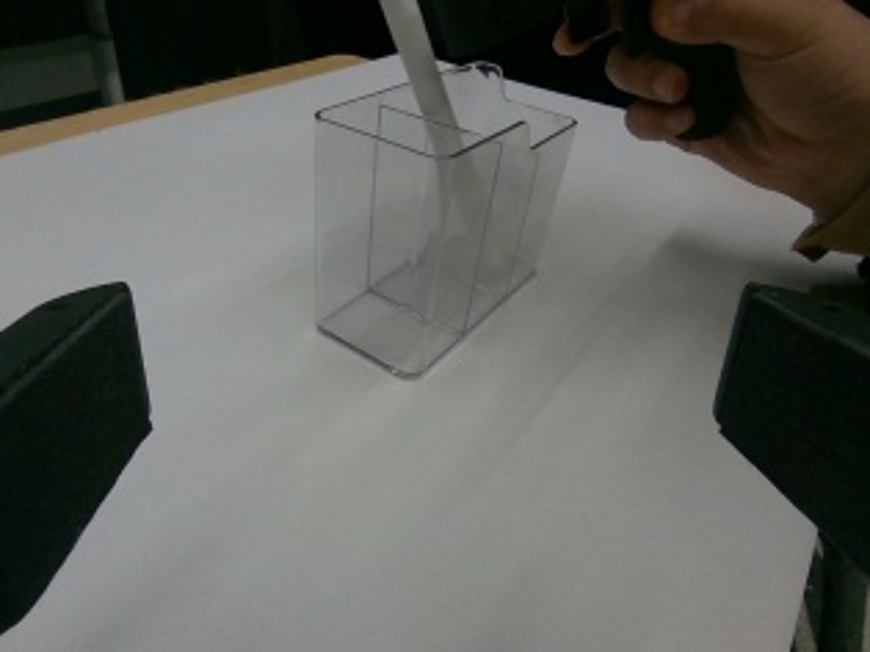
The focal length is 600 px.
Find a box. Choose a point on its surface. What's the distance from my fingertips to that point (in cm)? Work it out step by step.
Where the fingertips would meet: at (440, 342), depth: about 11.2 cm
Box: at (429, 236), depth: about 22.4 cm
Forward = object depth - fingertip depth = 22.4 - 11.2 = 11.2 cm
Right of the fingertips: about 0.6 cm
Down from the fingertips: about -3.8 cm
Straight-line distance = sqrt(forward^2 + right^2 + down^2) = sqrt(11.2^2 + 0.6^2 + (-3.8)^2) = 11.8 cm
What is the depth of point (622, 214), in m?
0.416
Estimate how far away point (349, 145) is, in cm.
22.2
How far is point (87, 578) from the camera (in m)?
0.183
